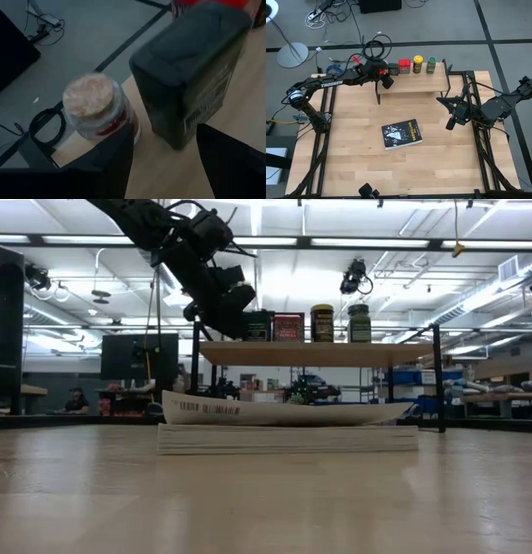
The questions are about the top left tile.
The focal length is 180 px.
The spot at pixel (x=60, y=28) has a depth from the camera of two hundred centimetres.
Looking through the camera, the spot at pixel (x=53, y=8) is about two hundred twenty-seven centimetres away.
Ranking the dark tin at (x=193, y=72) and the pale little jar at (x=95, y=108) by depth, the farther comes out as the pale little jar.
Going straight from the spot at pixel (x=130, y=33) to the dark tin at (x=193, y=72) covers one hundred seventy-two centimetres.
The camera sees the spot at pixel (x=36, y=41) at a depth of one hundred ninety-five centimetres.
